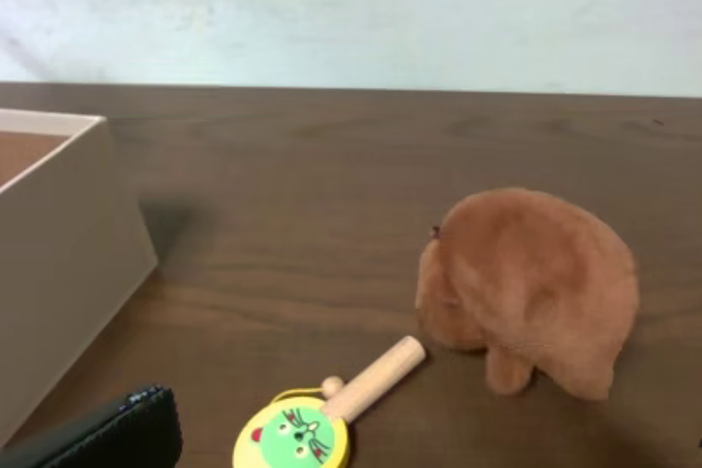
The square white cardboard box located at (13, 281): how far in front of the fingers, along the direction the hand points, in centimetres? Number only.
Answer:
14.3
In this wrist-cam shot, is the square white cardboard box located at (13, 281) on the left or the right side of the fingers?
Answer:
left
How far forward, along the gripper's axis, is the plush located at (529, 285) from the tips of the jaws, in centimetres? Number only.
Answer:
14.2
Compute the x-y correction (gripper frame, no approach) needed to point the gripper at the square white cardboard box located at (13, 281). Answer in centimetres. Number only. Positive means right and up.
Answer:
[-18.9, -5.3]
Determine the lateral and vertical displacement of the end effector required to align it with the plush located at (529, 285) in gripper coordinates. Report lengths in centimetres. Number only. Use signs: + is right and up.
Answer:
[+3.9, -5.3]
